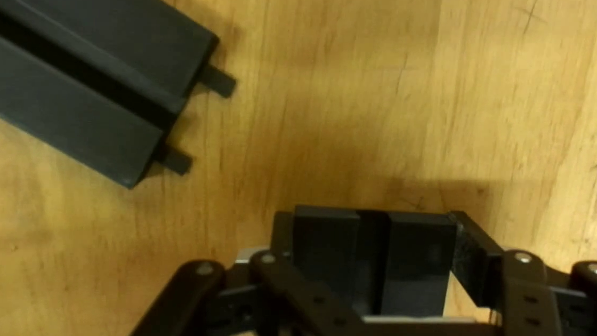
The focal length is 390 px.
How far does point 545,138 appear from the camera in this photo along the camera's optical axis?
0.162 meters

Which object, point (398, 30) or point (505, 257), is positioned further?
point (398, 30)

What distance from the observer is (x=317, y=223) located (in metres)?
0.148

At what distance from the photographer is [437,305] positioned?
6.07 inches

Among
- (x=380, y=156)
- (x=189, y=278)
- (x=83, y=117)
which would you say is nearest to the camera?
(x=189, y=278)

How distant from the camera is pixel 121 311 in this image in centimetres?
17.1

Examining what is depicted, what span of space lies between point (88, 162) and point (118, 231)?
35mm

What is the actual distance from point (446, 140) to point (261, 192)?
0.079m

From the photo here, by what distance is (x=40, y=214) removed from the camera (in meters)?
0.160

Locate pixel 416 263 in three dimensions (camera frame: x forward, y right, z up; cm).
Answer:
(15.1, 4.6, -3.7)

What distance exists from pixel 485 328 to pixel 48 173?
0.162 metres

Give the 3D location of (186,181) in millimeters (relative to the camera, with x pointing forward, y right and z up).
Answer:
(160, -46, -5)

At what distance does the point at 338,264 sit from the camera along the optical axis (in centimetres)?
15.2

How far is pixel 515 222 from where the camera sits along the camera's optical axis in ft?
0.557

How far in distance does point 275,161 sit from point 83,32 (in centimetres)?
8.1

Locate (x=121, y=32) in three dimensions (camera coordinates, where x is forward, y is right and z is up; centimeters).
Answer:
(13.5, -6.1, 4.6)

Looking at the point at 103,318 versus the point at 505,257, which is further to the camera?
the point at 103,318

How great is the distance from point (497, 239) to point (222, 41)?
14.2 centimetres

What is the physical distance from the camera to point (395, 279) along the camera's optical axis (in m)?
0.152

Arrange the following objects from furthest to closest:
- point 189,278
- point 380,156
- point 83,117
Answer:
point 380,156, point 83,117, point 189,278

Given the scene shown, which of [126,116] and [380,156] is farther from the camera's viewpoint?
[380,156]

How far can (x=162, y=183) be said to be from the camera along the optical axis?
0.159 meters
